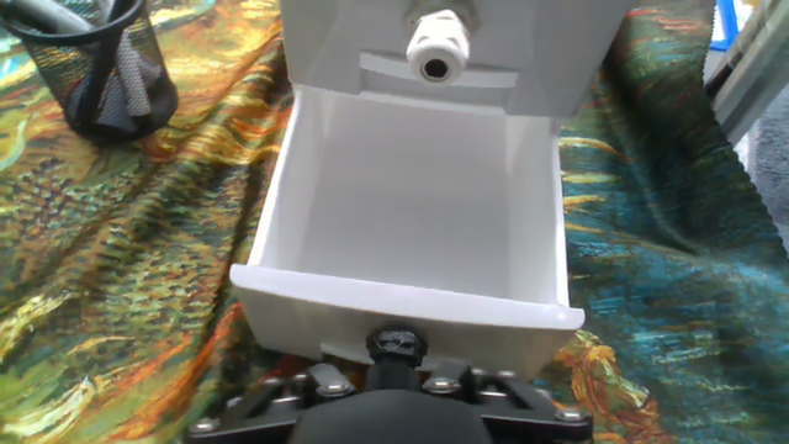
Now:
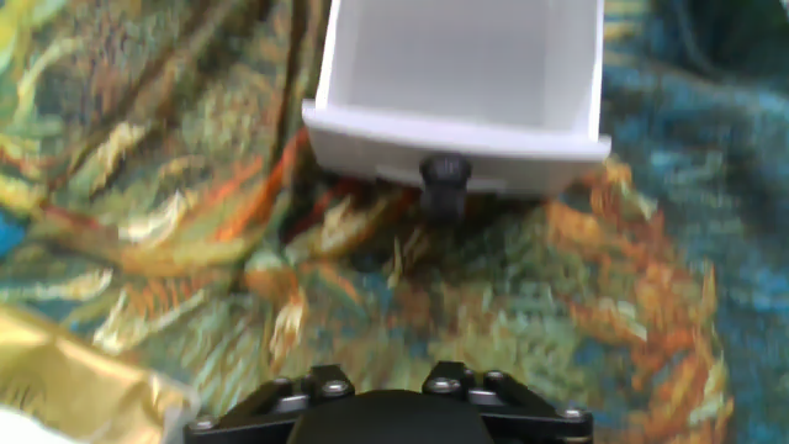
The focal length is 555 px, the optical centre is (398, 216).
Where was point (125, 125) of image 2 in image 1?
[39, 297]
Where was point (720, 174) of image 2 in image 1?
[713, 353]
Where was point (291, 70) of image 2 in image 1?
[238, 240]
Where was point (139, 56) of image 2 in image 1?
[76, 222]
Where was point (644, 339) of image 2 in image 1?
out of view
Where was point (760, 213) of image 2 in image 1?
[765, 399]
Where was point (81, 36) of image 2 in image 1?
[17, 203]
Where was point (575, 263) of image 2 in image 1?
out of view
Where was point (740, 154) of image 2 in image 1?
[731, 331]
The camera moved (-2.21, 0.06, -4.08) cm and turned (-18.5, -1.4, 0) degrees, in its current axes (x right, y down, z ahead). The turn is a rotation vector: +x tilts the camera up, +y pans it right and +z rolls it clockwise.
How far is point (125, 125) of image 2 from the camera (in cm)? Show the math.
Match in image 1: (39, 297)
Lens distortion: small
Without the rotation = (39, 297) rotated by (18.5, 1.4, 0) degrees = (56, 116)
Parallax in x = 56 - 125 = -69 px
Pixels from centre = 56 - 398 = -342 px
Depth = (focal length * move right - pixels from centre * move ahead) / parallax = (555 * (-2.21) - (-342) * (-4.08)) / (-69) = (-1226.55 - 1395.36) / (-69) = -2621.91 / (-69) = 38.0 cm
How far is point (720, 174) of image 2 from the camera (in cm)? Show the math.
Match in image 1: (713, 353)
Lens distortion: small
Without the rotation = (713, 353) rotated by (18.5, 1.4, 0) degrees = (723, 172)
Parallax in x = 723 - 720 = 3 px, too small to triangulate
Estimated depth: about 40.4 cm
